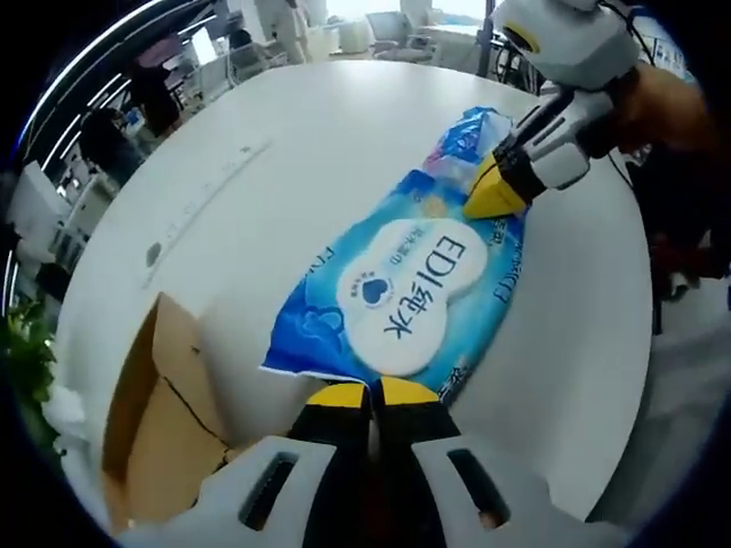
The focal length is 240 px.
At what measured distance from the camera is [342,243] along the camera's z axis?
0.16m

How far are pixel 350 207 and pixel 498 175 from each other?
0.14 meters

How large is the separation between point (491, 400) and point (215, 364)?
0.714ft

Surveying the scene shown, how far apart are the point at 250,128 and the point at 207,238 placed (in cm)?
25.7

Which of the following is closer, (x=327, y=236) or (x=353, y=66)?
(x=327, y=236)

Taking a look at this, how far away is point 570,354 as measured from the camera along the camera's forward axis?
0.14m

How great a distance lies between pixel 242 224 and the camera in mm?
228

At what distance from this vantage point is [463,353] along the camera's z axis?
125 millimetres

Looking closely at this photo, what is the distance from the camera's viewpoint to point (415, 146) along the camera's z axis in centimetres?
25.6

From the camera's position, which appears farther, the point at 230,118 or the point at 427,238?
the point at 230,118

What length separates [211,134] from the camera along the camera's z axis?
38.1 centimetres

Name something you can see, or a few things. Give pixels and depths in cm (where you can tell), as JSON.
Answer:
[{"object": "brown shoe box", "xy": [160, 400]}, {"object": "white round table", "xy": [263, 147], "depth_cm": 29.8}, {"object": "pack", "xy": [470, 131], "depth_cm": 17.7}]

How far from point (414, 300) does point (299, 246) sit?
4.69 inches

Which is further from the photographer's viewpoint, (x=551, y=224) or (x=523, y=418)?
(x=551, y=224)

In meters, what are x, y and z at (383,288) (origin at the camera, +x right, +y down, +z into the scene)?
(0.005, 0.010, 0.141)

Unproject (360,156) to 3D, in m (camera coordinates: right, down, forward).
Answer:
(-0.016, -0.132, 0.255)

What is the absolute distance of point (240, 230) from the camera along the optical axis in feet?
0.74

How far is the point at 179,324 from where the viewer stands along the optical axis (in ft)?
0.41
